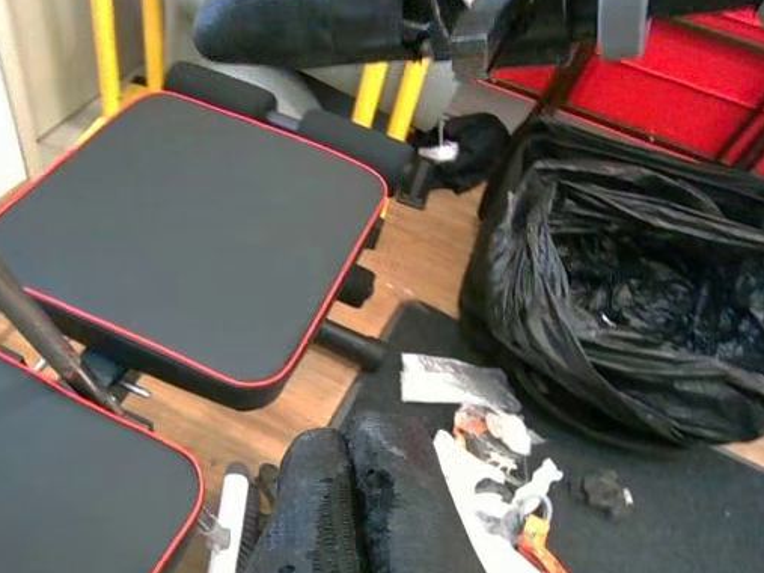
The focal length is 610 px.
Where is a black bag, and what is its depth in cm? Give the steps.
Pixel: (627, 284)
Edge pixels: (602, 427), (675, 158)
Apparent size = √((675 - 602)² + (427 - 158)²) = 279 px
True size ≈ 47.6 cm
Distance from the camera = focal length × true size / apparent size = 610 × 47.6 / 279 = 104.1 cm
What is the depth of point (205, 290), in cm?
46.3
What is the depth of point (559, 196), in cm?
99.6
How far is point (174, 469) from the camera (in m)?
0.385
